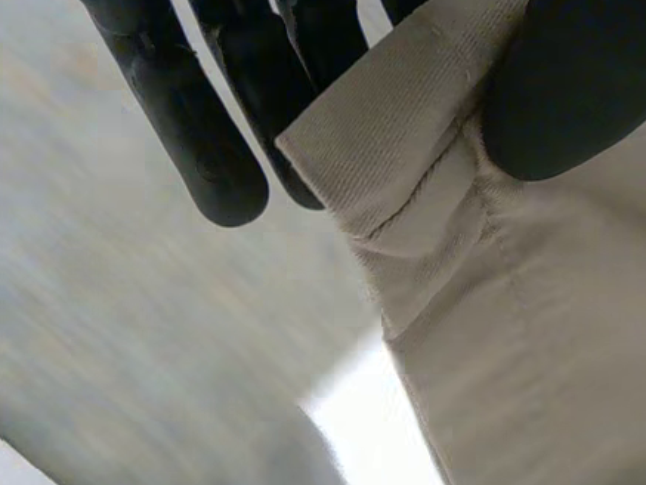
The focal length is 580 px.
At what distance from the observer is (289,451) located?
1.907 ft

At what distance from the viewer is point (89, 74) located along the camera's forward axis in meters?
0.59

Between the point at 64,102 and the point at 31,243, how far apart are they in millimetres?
143

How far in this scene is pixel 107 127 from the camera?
59.6 cm

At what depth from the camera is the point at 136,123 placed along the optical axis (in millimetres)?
597

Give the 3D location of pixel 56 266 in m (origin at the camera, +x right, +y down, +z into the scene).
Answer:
(-0.264, 0.023, 0.609)

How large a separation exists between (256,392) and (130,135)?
29.6cm

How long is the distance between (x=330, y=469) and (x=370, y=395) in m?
0.08

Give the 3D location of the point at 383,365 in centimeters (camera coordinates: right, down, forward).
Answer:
(5.9, 11.8, 56.2)

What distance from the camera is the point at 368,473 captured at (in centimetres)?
41.5

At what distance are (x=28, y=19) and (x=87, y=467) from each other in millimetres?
454

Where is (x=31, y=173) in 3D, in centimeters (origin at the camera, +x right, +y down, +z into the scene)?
(-28.5, -6.9, 59.7)

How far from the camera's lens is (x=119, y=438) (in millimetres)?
633

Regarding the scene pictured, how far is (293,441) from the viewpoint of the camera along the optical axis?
59.8cm

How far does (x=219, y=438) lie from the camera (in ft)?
2.10

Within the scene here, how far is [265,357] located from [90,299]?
0.608 ft

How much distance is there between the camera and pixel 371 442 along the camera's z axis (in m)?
0.45
